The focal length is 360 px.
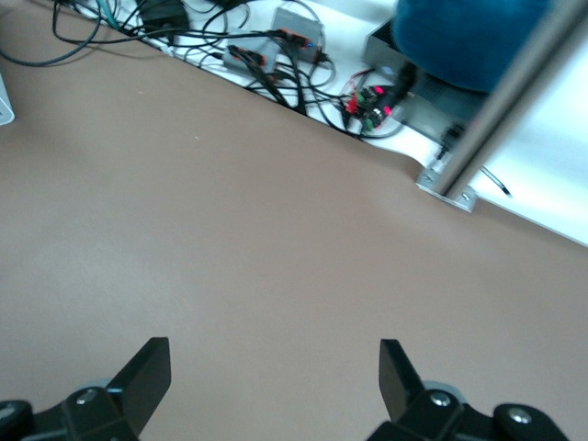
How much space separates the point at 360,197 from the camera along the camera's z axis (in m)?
0.500

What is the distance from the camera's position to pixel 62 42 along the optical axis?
625 millimetres

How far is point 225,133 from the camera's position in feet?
1.789

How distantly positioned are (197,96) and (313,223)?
0.299 meters

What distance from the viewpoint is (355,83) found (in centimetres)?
61.9

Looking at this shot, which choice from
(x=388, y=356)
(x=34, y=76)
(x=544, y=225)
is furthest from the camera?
(x=34, y=76)

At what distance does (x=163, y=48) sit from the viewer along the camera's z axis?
0.637 m

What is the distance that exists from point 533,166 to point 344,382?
0.442m

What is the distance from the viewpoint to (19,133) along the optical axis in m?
0.521

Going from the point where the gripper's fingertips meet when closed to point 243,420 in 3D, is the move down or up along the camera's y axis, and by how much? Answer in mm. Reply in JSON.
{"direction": "down", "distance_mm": 137}

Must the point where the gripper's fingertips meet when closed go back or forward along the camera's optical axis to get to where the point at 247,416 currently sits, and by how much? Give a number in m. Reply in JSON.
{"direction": "forward", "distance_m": 0.197}

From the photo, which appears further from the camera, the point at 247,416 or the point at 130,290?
the point at 130,290

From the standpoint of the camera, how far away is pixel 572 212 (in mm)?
511

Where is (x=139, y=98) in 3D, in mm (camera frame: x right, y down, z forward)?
(-254, -203, 570)

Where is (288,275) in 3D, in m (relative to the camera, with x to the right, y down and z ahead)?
(-0.010, 0.062, 0.439)

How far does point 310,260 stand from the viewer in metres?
0.450

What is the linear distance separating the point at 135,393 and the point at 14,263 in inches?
16.50

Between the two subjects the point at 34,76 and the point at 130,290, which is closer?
the point at 130,290

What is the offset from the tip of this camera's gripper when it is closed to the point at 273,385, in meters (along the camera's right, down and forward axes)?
(-0.015, 0.109, 0.213)

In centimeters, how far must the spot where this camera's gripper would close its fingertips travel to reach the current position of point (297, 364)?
24.3

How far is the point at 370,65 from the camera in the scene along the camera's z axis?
64.3 cm

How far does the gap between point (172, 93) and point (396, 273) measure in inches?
17.73

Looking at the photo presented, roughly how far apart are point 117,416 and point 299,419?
0.311 m

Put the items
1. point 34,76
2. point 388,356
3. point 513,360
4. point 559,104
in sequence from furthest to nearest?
1. point 559,104
2. point 34,76
3. point 513,360
4. point 388,356

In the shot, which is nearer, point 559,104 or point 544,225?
point 544,225

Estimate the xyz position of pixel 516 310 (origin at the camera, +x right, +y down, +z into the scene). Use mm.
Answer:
(270, 106, 433)

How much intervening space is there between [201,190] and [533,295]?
452mm
